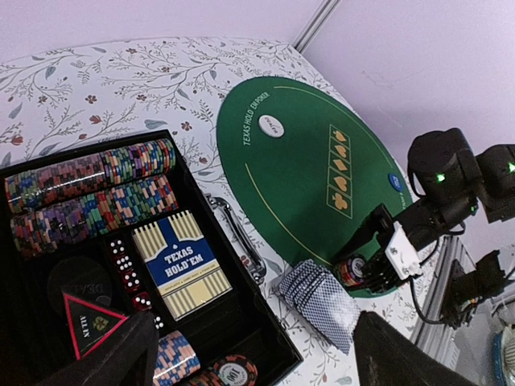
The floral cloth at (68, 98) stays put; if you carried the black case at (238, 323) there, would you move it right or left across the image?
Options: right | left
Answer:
left
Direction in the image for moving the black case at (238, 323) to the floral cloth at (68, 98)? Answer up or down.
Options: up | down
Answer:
up
